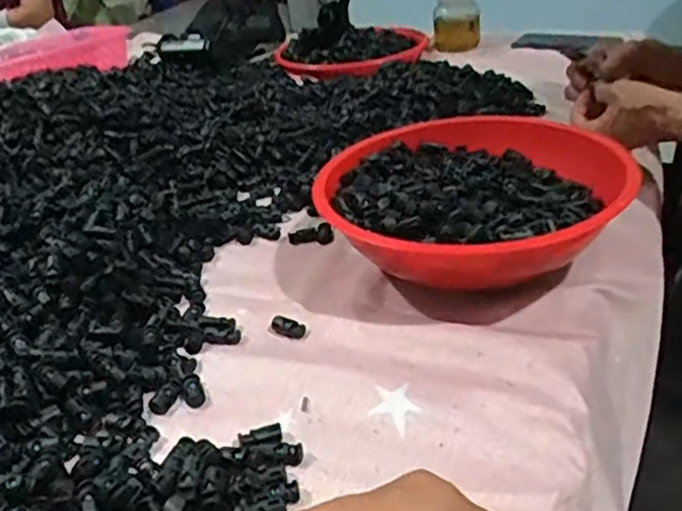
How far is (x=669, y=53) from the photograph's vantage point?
2.406ft

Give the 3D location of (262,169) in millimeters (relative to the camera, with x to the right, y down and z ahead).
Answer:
(-87, -95, 768)

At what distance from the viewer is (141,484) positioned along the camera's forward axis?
392mm

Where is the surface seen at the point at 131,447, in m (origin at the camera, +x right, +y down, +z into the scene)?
(-0.131, 0.120, 0.430)

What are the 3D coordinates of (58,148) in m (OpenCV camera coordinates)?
(-0.281, -0.106, 0.685)

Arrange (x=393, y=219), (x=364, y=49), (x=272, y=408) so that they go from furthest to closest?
1. (x=364, y=49)
2. (x=393, y=219)
3. (x=272, y=408)

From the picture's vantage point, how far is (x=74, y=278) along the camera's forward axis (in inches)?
21.49

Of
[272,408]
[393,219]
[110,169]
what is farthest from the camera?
[110,169]

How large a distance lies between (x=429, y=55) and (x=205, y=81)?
0.347m

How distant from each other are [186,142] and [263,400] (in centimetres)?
40.3

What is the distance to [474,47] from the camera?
3.634 feet

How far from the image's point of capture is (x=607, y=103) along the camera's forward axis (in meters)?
0.665

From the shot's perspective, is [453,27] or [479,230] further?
[453,27]

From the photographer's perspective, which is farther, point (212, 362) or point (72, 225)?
point (72, 225)

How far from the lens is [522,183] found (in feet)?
1.912

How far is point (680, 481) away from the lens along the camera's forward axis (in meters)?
1.043

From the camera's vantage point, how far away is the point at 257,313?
21.64 inches

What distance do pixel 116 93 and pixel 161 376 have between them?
0.461m

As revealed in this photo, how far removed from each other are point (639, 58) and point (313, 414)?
0.534 meters

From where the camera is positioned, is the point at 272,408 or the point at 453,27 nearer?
the point at 272,408

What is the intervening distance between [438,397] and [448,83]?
469 mm

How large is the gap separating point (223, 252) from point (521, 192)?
0.884 feet

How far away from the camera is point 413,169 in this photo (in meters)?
0.624
